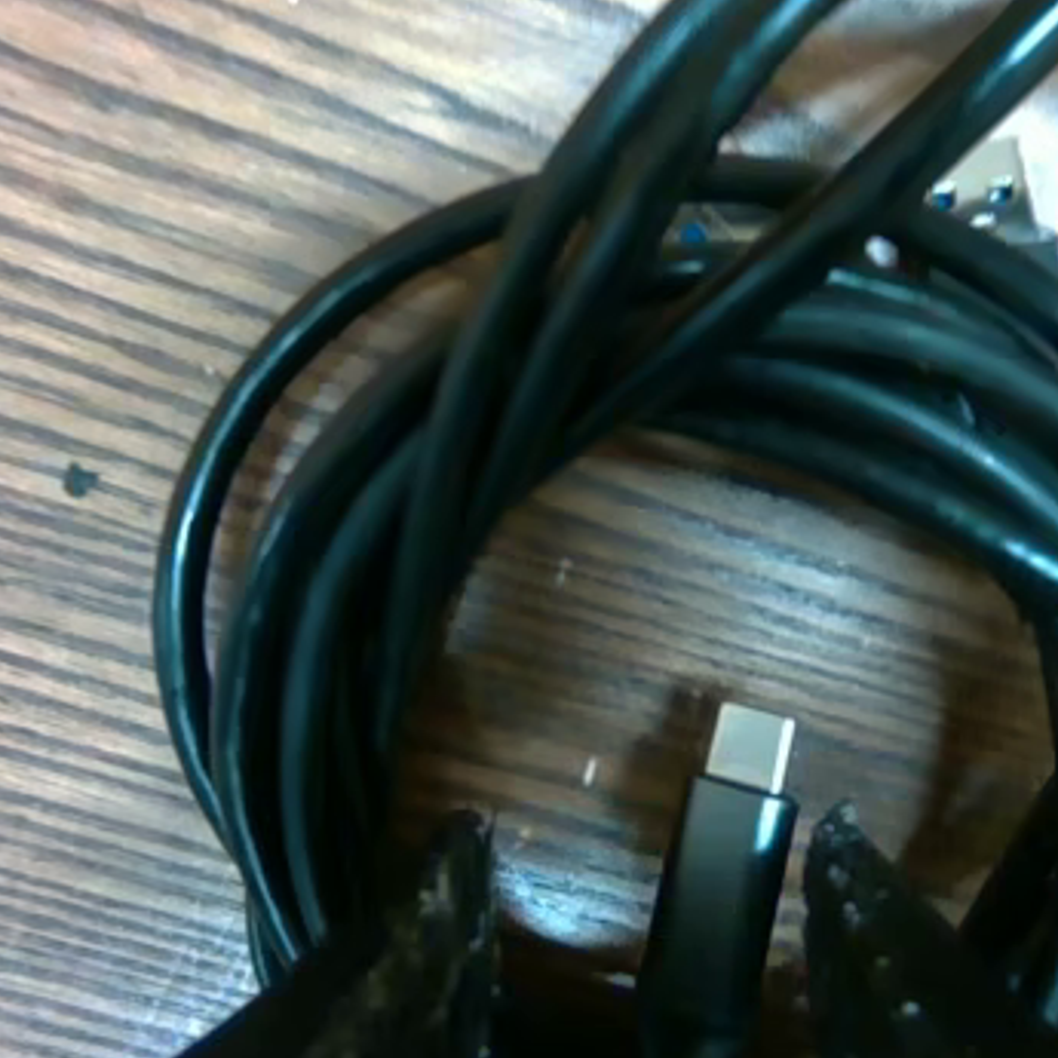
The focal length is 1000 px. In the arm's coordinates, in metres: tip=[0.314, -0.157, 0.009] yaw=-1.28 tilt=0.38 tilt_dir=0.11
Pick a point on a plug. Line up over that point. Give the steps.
Plug: pixel (700, 982)
Going straight down, the gripper lands at: (652, 852)
Offset right in the image ≈ 0.005 m
Offset up in the image ≈ -0.012 m
Image right, in the arm's axes = (cos(yaw), sin(yaw)) = (cos(-1.28), sin(-1.28)) = (0.287, -0.958)
Image up, in the arm's axes = (-sin(yaw), cos(yaw)) = (0.958, 0.287)
Move = offset right × image right + offset up × image up = 0.005 × (0.287, -0.958) + (-0.012) × (0.958, 0.287) = (-0.010, -0.008) m
Goal = tip + move = (0.314, -0.157) + (-0.010, -0.008) = (0.304, -0.165) m
Length of the move = √((-0.010)² + (-0.008)²) = 0.013 m
Lined up before moving (within 0.02 m)? 0.013 < 0.02, so yes
